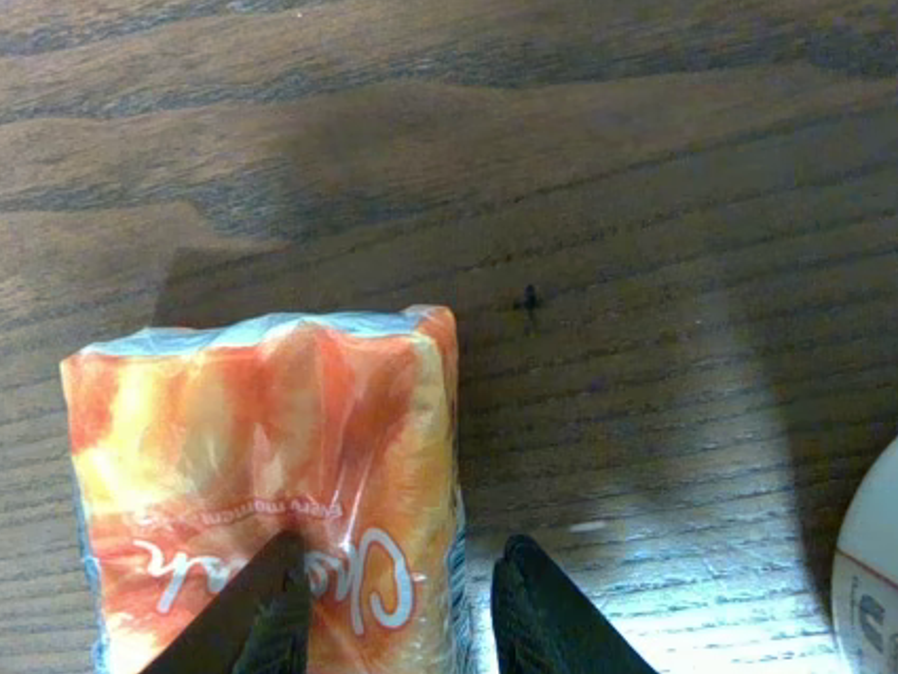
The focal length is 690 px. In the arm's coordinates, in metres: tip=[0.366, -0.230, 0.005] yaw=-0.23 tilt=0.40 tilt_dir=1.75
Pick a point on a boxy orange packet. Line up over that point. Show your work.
Boxy orange packet: at (265, 425)
Where the gripper would land: (387, 573)
Offset right in the picture ≈ -0.013 m
Offset up in the picture ≈ 0.023 m
Picture right, in the arm's axes = (cos(yaw), sin(yaw)) = (cos(-0.23), sin(-0.23)) = (0.974, -0.228)
Picture up, in the arm's axes = (-sin(yaw), cos(yaw)) = (0.228, 0.974)
Move = offset right × picture right + offset up × picture up = -0.013 × (0.974, -0.228) + 0.023 × (0.228, 0.974) = (-0.007, 0.025) m
Target = tip + move = (0.366, -0.230) + (-0.007, 0.025) = (0.359, -0.205) m
Distance to move = √((-0.007)² + 0.025²) = 0.026 m
Already lined up (within 0.02 m)? 0.026 ≥ 0.02, so no
